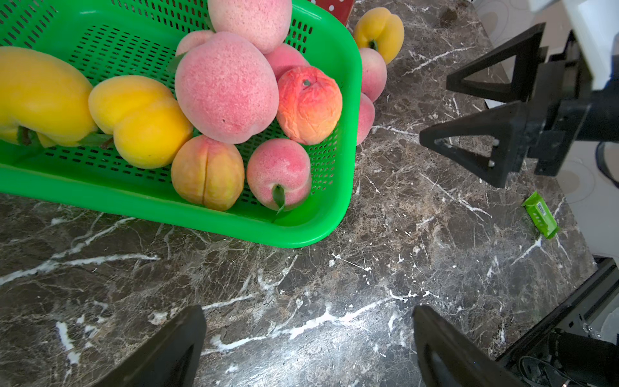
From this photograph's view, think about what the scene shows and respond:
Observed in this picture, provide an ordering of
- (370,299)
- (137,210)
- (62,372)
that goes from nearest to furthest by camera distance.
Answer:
(137,210), (62,372), (370,299)

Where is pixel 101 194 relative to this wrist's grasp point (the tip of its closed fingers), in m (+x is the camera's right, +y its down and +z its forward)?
(-0.145, -0.049, 0.057)

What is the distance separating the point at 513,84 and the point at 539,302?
1.327ft

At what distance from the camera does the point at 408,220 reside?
0.350 metres

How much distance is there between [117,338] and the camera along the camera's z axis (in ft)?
0.690

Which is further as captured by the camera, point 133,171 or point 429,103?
point 429,103

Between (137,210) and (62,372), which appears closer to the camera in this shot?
(137,210)

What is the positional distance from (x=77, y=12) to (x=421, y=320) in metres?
0.439

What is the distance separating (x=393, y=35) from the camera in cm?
34.2

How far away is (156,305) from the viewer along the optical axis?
22.5cm

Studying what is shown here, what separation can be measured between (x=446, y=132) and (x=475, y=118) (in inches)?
0.94

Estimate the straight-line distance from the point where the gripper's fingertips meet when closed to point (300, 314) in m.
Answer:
0.194

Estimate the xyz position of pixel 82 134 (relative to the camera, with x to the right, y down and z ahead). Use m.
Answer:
(-0.211, -0.051, 0.202)

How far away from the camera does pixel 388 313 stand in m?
0.302

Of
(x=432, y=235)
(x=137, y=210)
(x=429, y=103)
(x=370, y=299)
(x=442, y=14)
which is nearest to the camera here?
(x=137, y=210)

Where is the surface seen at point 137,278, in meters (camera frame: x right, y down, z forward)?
(-0.177, 0.084, 0.226)

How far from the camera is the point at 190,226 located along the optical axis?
0.544 ft

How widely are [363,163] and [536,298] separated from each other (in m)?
0.408

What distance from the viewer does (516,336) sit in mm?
364

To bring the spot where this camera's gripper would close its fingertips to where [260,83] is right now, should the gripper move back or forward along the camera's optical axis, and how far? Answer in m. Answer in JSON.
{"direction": "forward", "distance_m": 0.077}

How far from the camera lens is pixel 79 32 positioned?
25.8cm

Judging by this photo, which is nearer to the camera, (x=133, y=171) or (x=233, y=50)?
(x=233, y=50)

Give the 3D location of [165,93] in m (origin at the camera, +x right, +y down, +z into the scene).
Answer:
(-0.137, -0.090, 0.208)

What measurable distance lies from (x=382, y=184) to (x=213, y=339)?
0.981 feet

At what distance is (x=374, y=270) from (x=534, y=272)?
0.355 meters

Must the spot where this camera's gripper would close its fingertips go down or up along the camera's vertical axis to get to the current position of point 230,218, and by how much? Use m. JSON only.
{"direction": "up", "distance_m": 0.031}

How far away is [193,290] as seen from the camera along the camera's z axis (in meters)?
0.239
